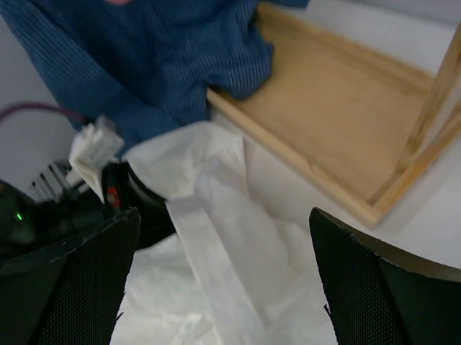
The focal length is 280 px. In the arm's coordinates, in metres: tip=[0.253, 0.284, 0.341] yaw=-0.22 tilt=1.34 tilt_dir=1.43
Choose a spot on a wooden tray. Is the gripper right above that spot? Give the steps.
Wooden tray: at (346, 113)
Where the gripper would land: (297, 277)
Gap right in the image ≈ 0.115 m
Gap up in the image ≈ 0.265 m
Image right, in the arm's axes = (cos(yaw), sin(yaw)) = (cos(-0.22), sin(-0.22)) = (0.976, -0.218)
Image up, in the arm's axes = (-sin(yaw), cos(yaw)) = (0.218, 0.976)
Move = gap right × image right + gap up × image up = 0.115 × (0.976, -0.218) + 0.265 × (0.218, 0.976) = (0.170, 0.234) m
Goal = tip + move = (0.253, 0.284) + (0.170, 0.234) = (0.423, 0.518) m
Length of the move = √(0.170² + 0.234²) = 0.289 m
Lined up (within 0.02 m)? 0.289 ≥ 0.02, so no
